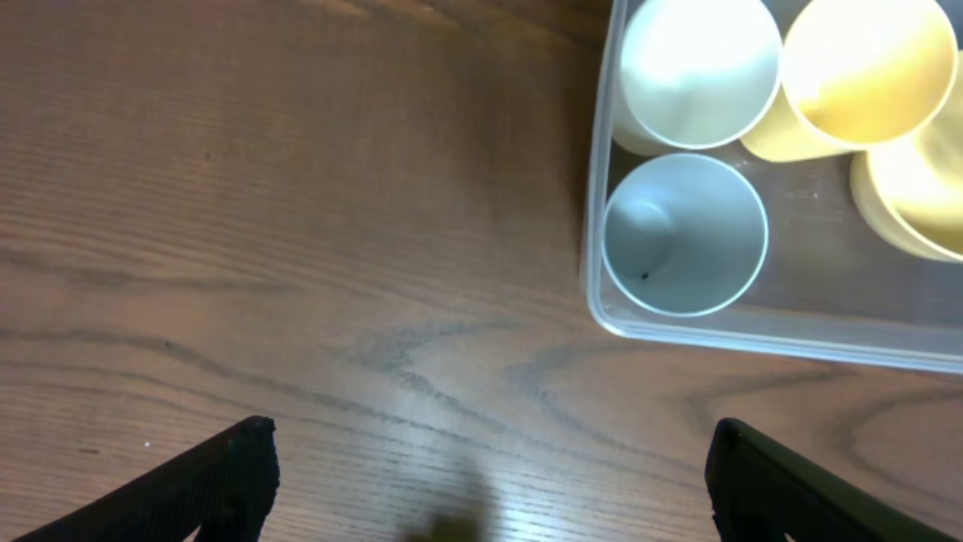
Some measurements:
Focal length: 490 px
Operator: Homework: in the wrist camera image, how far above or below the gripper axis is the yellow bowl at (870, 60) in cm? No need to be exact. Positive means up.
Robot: +6
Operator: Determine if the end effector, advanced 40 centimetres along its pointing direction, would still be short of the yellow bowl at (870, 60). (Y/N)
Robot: N.
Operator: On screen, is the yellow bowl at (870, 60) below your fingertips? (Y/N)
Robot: N.
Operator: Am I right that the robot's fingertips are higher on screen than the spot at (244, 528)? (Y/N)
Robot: Y.
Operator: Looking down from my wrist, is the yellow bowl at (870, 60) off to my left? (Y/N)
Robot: N.
